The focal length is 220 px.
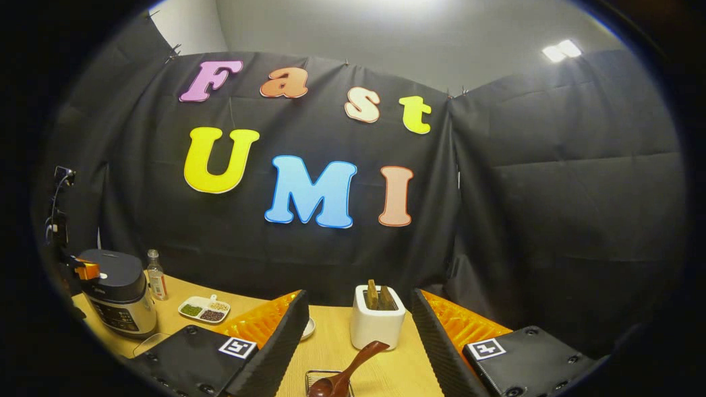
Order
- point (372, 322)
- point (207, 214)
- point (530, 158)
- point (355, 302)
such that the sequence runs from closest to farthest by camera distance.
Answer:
1. point (372, 322)
2. point (355, 302)
3. point (530, 158)
4. point (207, 214)

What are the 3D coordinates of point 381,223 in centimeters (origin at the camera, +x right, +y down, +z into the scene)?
(13.5, 13.2, 99.4)

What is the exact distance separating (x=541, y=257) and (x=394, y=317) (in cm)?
58.3

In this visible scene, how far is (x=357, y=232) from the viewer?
95.4cm

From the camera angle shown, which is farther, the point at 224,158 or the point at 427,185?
the point at 427,185

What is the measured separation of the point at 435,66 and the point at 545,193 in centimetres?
151.7

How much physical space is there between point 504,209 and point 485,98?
0.715 metres

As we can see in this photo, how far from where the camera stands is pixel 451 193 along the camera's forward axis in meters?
1.030

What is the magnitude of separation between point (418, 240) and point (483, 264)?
36.3 centimetres

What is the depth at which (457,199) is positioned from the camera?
1.013 metres

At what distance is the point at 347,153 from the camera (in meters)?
0.990

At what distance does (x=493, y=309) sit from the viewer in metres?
0.635

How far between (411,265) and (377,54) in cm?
159.7

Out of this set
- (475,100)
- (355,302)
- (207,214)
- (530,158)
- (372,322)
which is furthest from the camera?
(475,100)

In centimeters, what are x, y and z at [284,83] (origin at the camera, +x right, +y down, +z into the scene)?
(-36.9, -69.3, 94.9)

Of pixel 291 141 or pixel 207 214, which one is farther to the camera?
pixel 291 141

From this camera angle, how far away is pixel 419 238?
3.406 ft

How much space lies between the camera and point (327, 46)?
43.94 inches

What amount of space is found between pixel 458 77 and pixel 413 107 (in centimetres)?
89.1

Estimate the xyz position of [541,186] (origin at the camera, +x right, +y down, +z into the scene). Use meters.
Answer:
(0.694, -0.056, 0.568)

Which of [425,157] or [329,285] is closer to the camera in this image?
[329,285]

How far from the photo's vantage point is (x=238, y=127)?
2.786ft

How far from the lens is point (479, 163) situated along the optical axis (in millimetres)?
910
